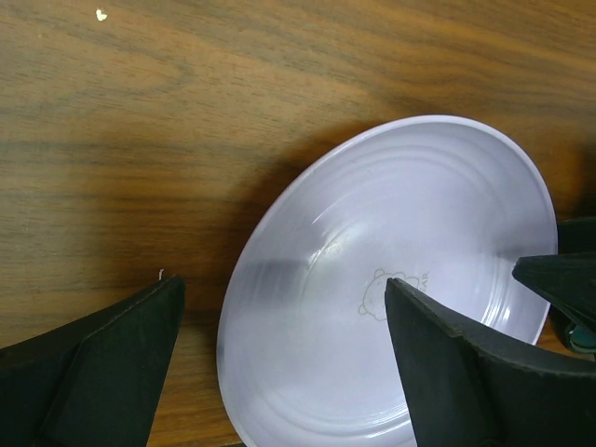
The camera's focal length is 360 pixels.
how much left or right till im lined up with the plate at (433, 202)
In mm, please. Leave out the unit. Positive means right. 78
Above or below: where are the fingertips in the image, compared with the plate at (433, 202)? below
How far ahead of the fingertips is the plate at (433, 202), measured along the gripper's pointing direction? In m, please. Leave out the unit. 0.058
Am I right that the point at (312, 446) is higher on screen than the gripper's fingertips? no
